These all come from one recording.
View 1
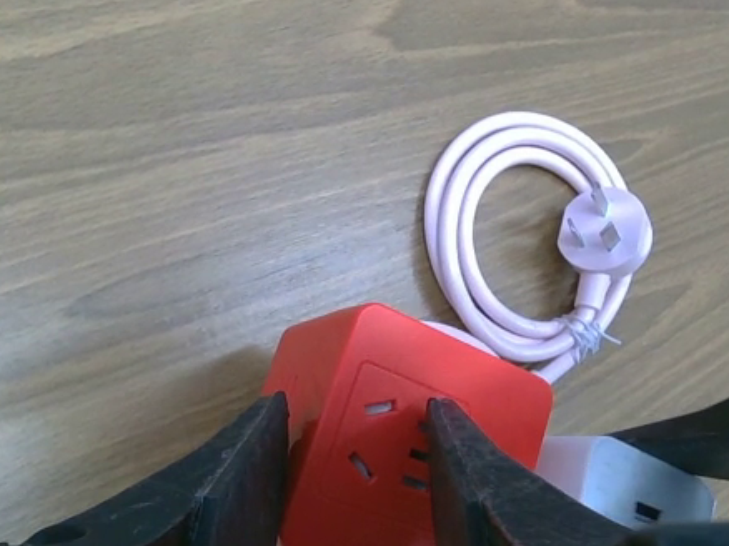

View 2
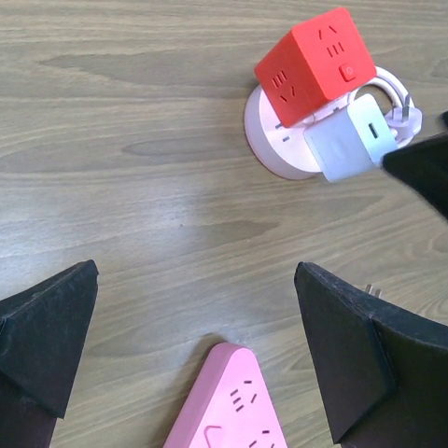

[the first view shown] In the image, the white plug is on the right.
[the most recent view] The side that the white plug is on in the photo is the right.
